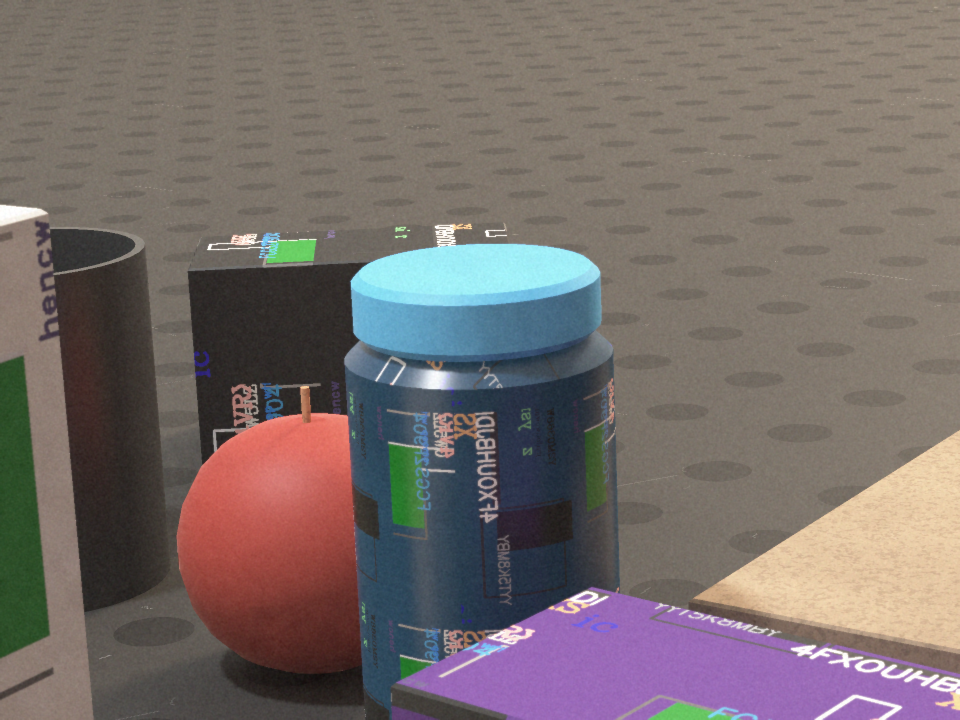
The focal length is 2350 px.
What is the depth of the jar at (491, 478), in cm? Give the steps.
Physical size ≈ 6.0 cm
Endpoints: (352, 486), (616, 471)
Size in pixels = sqrt((616 - 352)^2 + (486 - 471)^2) = 264 px
Depth = focal length * physical size / size in pixels = 2350 * 6.0 / 264 = 53.4 cm
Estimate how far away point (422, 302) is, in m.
0.51
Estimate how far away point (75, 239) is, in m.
0.77
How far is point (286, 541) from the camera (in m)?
0.64
